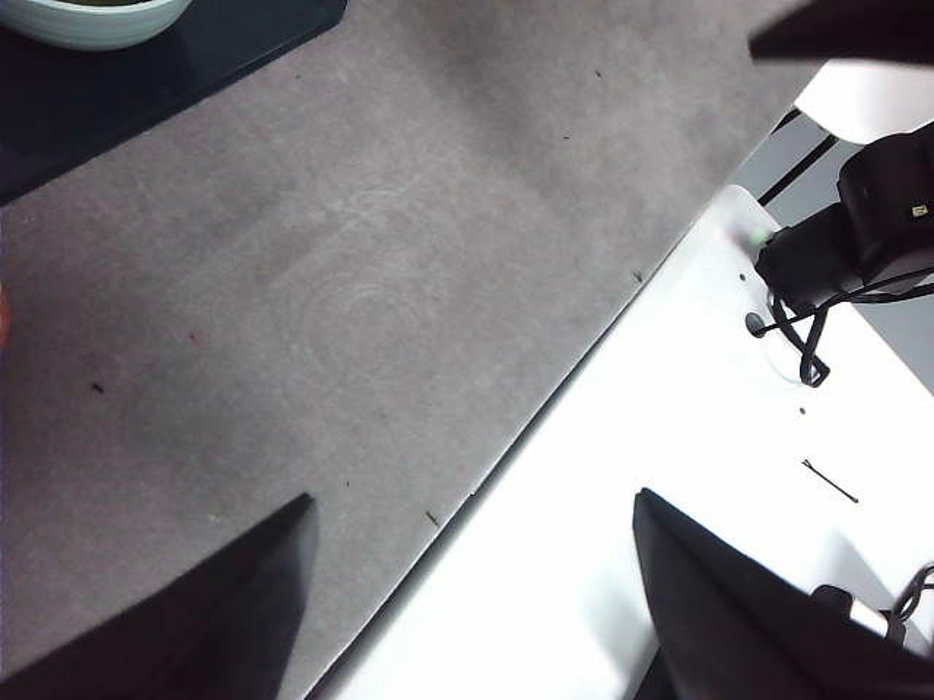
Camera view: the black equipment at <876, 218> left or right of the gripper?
right
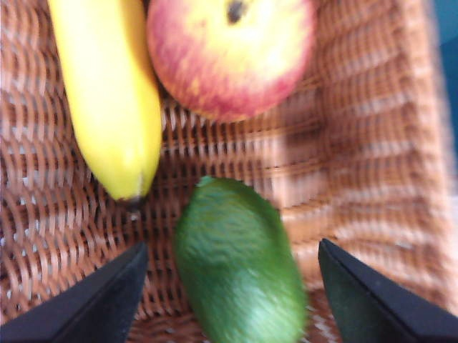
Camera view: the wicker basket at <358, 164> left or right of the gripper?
right
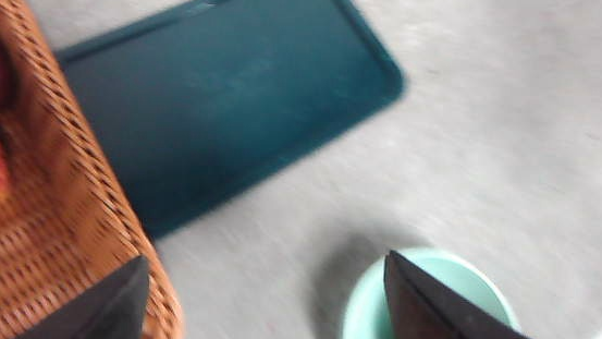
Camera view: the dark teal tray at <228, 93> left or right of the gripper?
left
